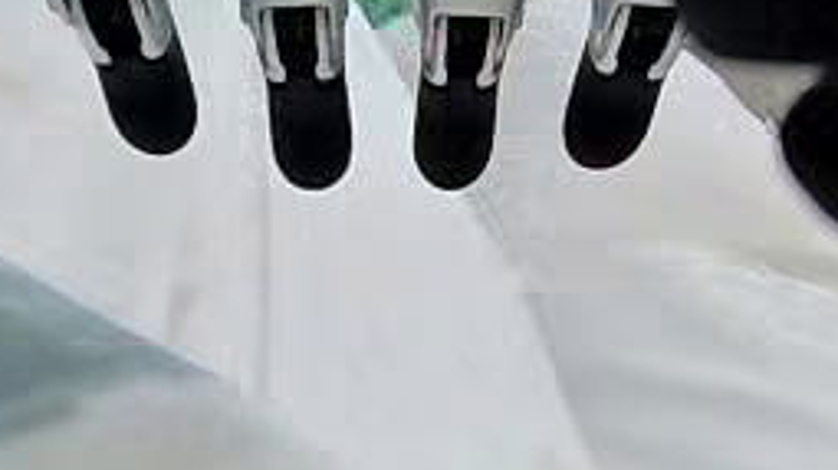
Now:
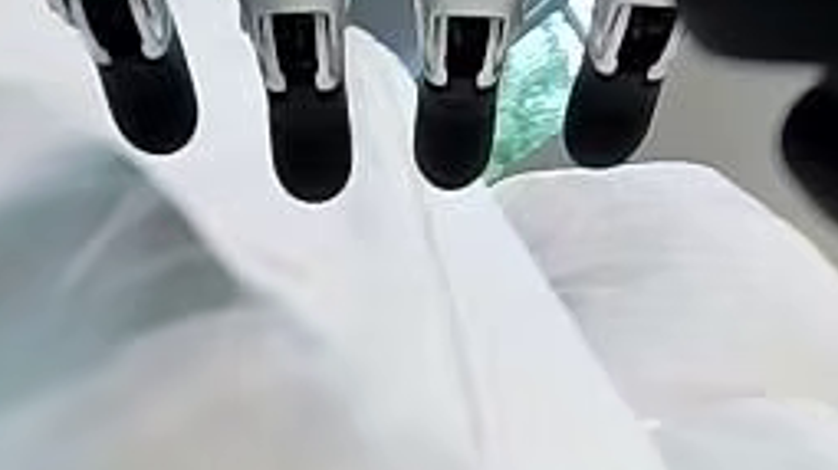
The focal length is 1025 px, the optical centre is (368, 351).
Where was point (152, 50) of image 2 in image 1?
on the gripper
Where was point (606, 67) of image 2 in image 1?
on the gripper
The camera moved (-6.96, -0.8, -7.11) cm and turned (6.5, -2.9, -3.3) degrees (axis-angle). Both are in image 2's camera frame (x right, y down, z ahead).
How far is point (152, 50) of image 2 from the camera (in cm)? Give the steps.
Match in image 1: it moves with the camera, so can't triangulate
Depth ≈ 14.8 cm
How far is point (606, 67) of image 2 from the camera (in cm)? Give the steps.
Match in image 1: it moves with the camera, so can't triangulate
Depth ≈ 16.6 cm
